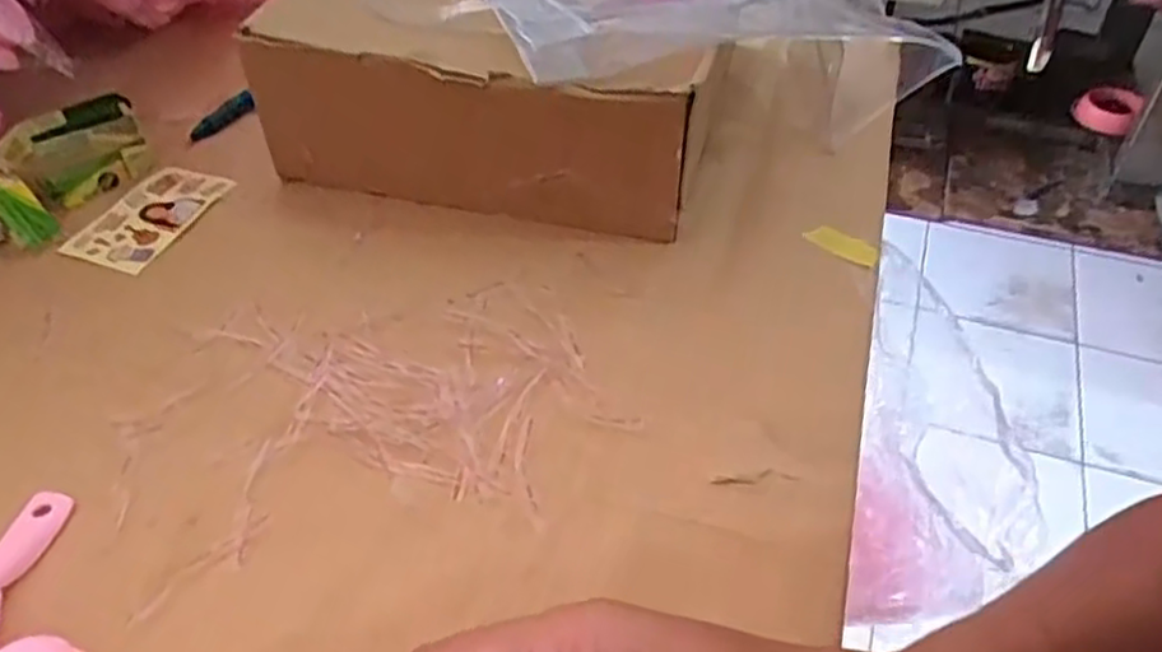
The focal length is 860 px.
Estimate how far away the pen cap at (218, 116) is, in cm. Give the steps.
Edge pixels: (189, 138), (253, 97)
Actual span ~ 5.0 cm
Span in pixels = sqrt((253 - 189)**2 + (138 - 97)**2) = 76 px
Depth = focal length * actual span / span in pixels = 860 * 5.0 / 76 = 56.6 cm
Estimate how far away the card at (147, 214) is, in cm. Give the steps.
Edge pixels: (57, 250), (236, 183)
Actual span ~ 11.4 cm
Span in pixels = sqrt((236 - 57)**2 + (250 - 183)**2) = 191 px
Depth = focal length * actual span / span in pixels = 860 * 11.4 / 191 = 51.3 cm
